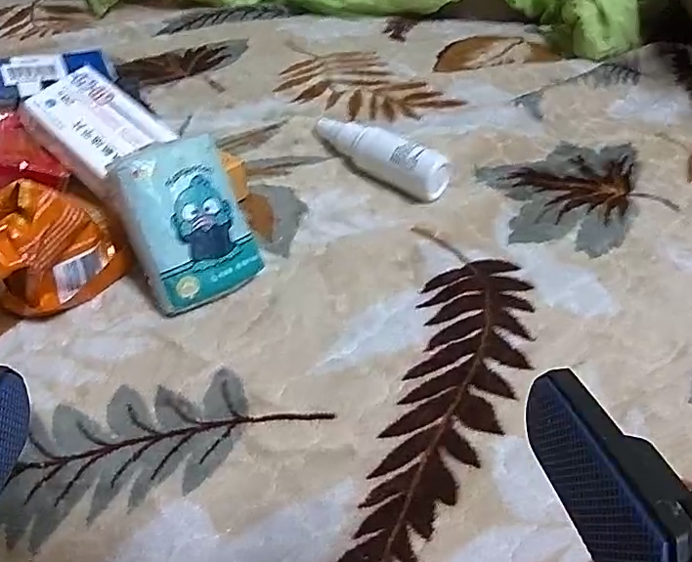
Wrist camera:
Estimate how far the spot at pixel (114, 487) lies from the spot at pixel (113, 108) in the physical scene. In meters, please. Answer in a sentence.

The 3D distance between the spot at pixel (113, 108) and the spot at pixel (114, 487) comes to 0.202 meters.

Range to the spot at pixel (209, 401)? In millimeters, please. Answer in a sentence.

The distance between the lens and the spot at pixel (209, 401) is 237 millimeters.

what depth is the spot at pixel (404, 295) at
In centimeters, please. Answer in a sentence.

The estimated depth of the spot at pixel (404, 295) from the camera is 29.9 centimeters.

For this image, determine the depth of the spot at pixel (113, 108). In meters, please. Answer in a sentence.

The spot at pixel (113, 108) lies at roughly 0.299 meters from the camera.

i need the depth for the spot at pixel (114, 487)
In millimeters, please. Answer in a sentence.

The z-distance from the camera to the spot at pixel (114, 487) is 202 millimeters.

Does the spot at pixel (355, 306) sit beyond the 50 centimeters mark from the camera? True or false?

False

